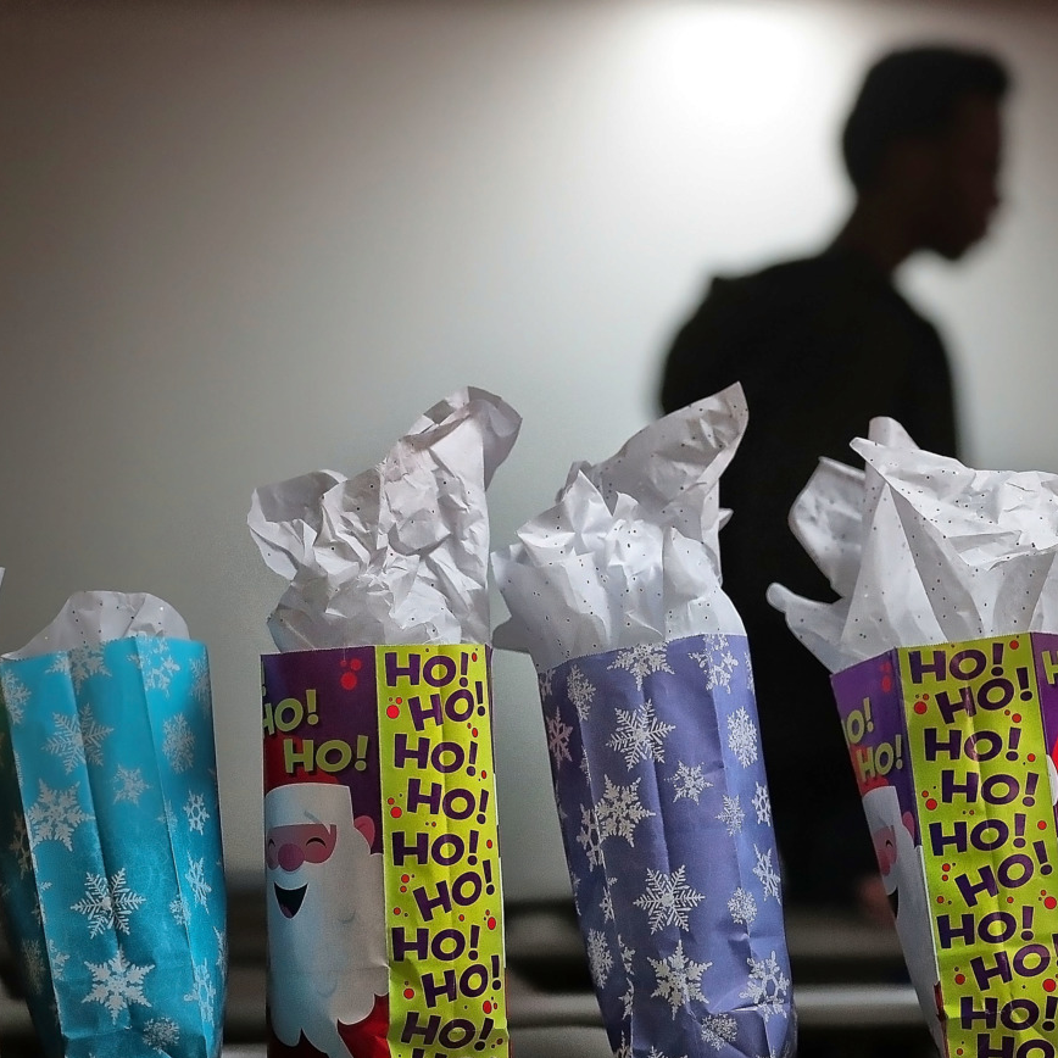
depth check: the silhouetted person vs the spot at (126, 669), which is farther the silhouetted person
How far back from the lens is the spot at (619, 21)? roughly 2.01 m
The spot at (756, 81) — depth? roughly 2.01 m
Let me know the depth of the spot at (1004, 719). roughly 1.57 m
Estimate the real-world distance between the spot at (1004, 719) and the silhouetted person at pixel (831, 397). roughly 0.51 m
